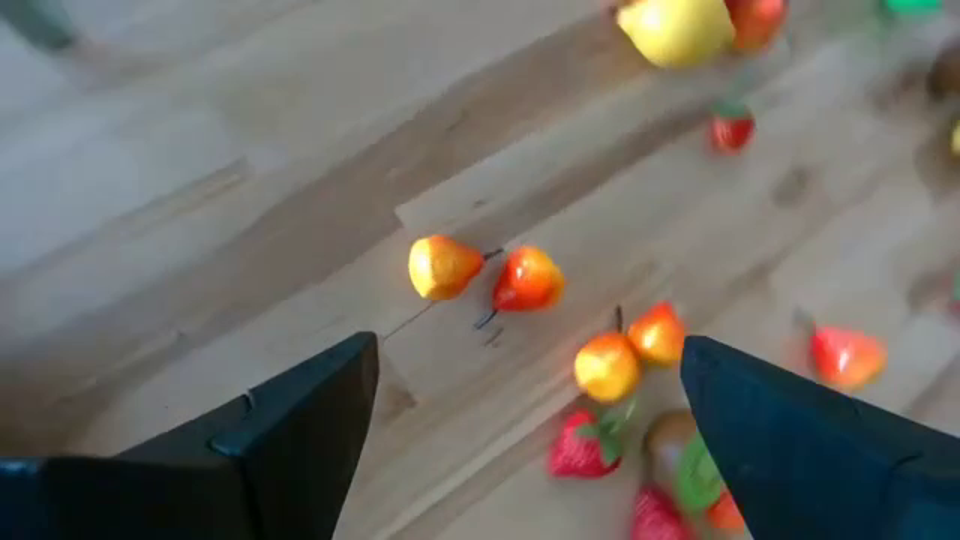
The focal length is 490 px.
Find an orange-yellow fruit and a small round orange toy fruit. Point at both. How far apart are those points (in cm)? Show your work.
Orange-yellow fruit: pixel (444, 263), depth: about 21.5 cm
Small round orange toy fruit: pixel (608, 362), depth: about 23.2 cm
Gap across the image: about 9.0 cm
Depth gap = 23.2 - 21.5 = 1.7 cm
Straight-line distance = sqrt(gap across the image^2 + depth gap^2) = sqrt(9.0^2 + 1.7^2) = 9.2 cm
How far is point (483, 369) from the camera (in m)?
0.243
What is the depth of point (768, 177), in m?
0.297
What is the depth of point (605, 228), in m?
0.267
